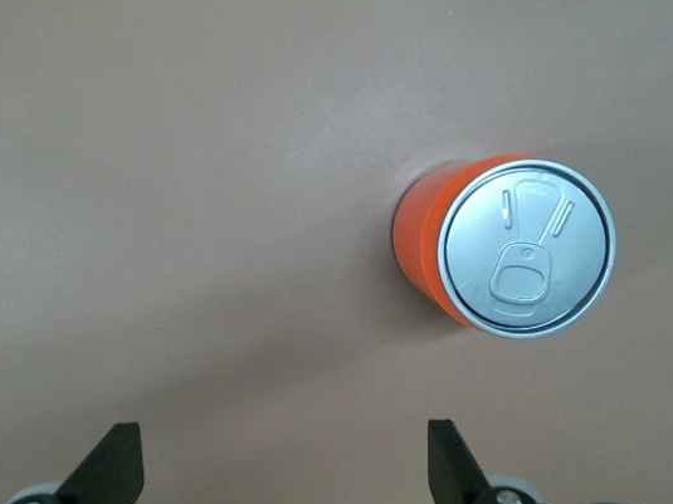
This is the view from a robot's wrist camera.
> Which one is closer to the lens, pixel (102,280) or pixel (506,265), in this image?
Pixel (506,265).
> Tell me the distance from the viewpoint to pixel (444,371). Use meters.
Approximately 0.678 meters.
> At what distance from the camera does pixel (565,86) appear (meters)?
Approximately 0.635 meters.
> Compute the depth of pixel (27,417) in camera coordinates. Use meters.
Approximately 0.662 meters.
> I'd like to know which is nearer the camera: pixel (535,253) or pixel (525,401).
Pixel (535,253).
